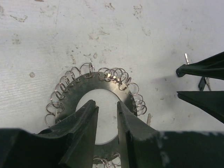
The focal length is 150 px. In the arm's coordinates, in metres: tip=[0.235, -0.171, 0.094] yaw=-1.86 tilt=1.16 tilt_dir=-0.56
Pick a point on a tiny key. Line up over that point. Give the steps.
Tiny key: pixel (204, 83)
Going straight down, the gripper lands at: (77, 107)
Error right in the picture ≈ 0.347 m
Error up in the picture ≈ 0.076 m
Picture right, in the arm's axes = (cos(yaw), sin(yaw)) = (cos(-1.86), sin(-1.86)) = (-0.285, -0.958)
Picture up, in the arm's axes = (-sin(yaw), cos(yaw)) = (0.958, -0.285)
Move = error right × picture right + error up × picture up = 0.347 × (-0.285, -0.958) + 0.076 × (0.958, -0.285) = (-0.026, -0.354) m
Goal = tip + move = (0.235, -0.171) + (-0.026, -0.354) = (0.209, -0.525) m
Distance to move = √((-0.026)² + (-0.354)²) = 0.355 m
Lined up before the move (within 0.02 m)? 0.355 ≥ 0.02, so no
